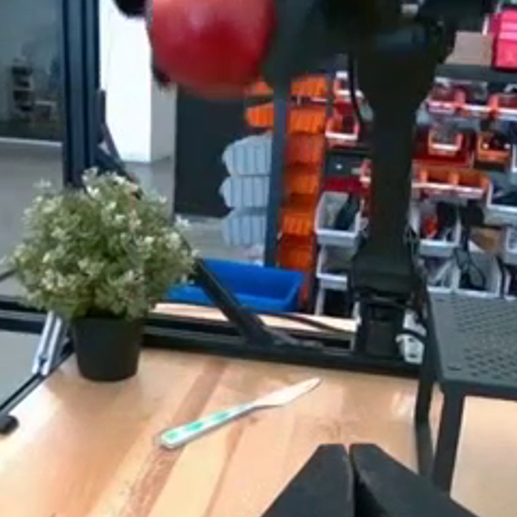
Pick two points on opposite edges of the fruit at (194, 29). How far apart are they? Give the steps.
True size ≈ 4.3 cm
Endpoints: (149, 29), (272, 29)
Apparent size = 272 - 149 = 123 px
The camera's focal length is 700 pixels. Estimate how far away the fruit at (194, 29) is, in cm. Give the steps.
Depth = focal length · true size / apparent size = 700 · 4.3 / 123 = 24.5 cm
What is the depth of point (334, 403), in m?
0.76
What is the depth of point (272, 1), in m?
0.25
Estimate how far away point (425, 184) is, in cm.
238.7
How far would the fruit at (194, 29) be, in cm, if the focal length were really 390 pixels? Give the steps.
Depth = focal length · true size / apparent size = 390 · 4.3 / 123 = 13.6 cm
